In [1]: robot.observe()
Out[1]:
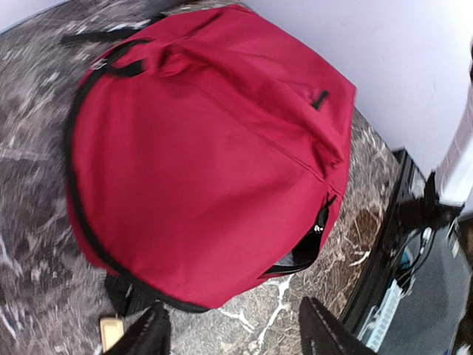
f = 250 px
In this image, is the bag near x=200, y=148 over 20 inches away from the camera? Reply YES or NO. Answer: NO
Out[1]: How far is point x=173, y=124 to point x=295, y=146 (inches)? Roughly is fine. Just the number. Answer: 5
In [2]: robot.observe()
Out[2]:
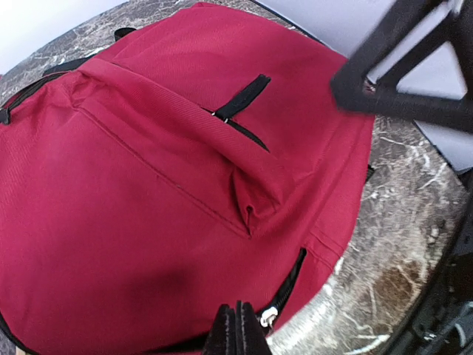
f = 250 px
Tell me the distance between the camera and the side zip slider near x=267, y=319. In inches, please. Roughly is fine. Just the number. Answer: 5
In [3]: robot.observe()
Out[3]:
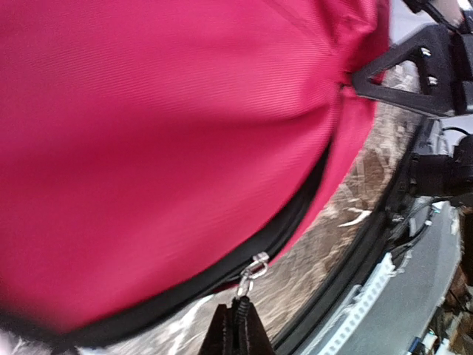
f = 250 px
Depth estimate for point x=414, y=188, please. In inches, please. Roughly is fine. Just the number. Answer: 12
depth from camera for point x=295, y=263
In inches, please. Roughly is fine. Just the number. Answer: 9
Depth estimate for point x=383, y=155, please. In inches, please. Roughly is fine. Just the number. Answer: 11
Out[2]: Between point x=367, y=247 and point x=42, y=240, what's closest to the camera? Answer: point x=42, y=240
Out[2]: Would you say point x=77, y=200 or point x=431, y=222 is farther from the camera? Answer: point x=431, y=222
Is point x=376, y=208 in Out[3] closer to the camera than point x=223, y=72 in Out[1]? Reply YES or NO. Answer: NO
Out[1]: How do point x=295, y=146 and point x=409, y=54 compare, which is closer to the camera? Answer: point x=295, y=146
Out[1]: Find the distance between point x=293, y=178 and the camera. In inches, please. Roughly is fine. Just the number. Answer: 10
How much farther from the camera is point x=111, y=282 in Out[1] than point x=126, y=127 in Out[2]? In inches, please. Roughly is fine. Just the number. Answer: 2
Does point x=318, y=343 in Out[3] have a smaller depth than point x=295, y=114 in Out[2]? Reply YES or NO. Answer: NO
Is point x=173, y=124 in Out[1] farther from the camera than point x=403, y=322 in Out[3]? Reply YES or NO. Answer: NO
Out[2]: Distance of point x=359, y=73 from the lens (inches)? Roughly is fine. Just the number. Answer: 3
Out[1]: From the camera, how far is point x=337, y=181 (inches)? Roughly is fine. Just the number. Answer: 11
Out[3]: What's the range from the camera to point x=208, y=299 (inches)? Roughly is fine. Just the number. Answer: 8
